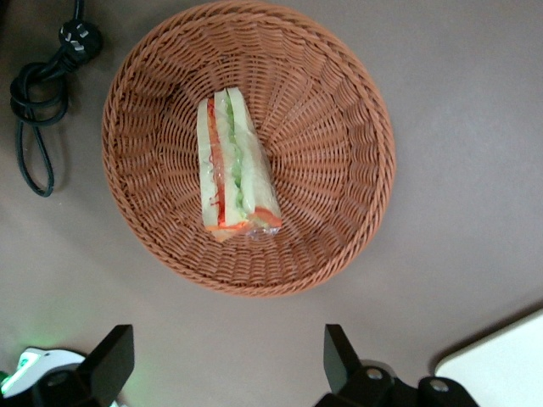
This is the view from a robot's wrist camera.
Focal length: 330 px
What's the camera depth reading for the basket near (339, 203) (m)? Answer in JSON.
=> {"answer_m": 0.362}
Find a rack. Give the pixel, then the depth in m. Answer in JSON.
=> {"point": null, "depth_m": null}
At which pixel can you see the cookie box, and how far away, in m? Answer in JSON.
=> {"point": null, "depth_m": null}
Measure how far the surface at (448, 210) and the surface at (440, 101) are from each other. In m, please. Answer in JSON.
=> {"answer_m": 0.117}
